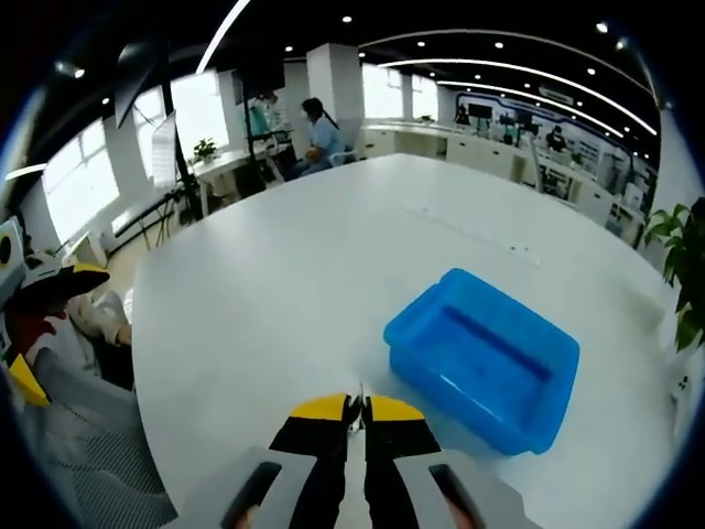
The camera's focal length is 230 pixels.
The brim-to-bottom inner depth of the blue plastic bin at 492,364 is 5.0 cm.
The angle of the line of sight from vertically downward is 53 deg.
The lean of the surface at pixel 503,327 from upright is 13 deg.
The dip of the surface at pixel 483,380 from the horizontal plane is 1 deg.
